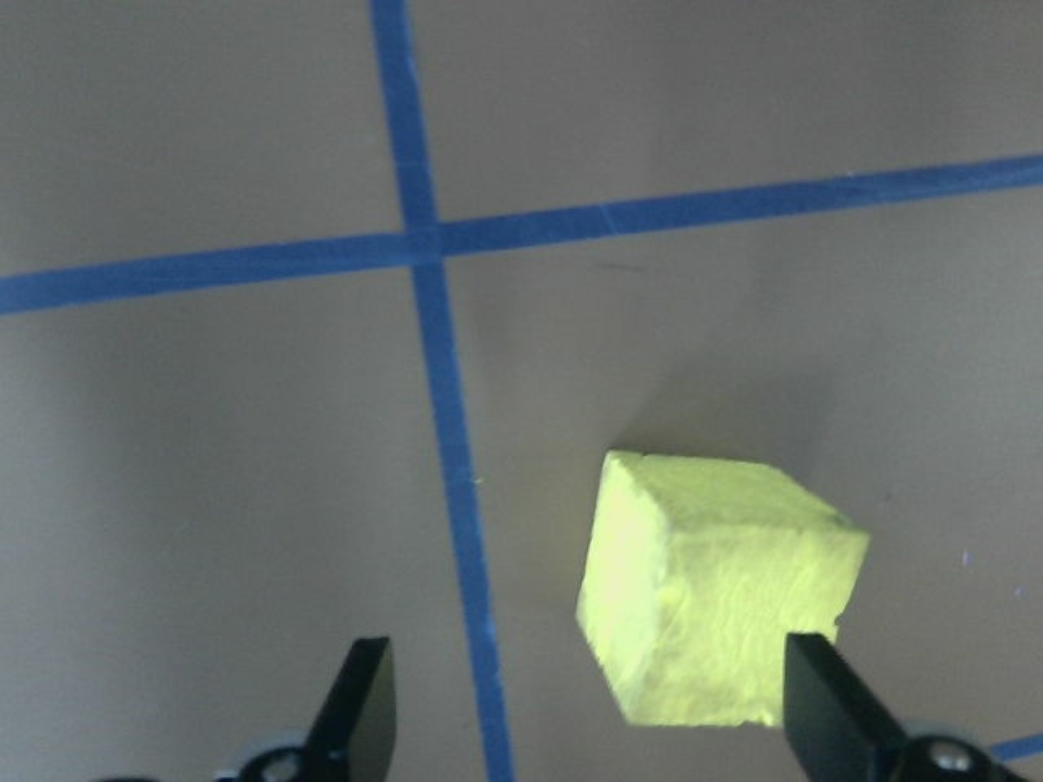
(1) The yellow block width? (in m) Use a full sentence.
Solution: The yellow block is approximately 0.077 meters in width.
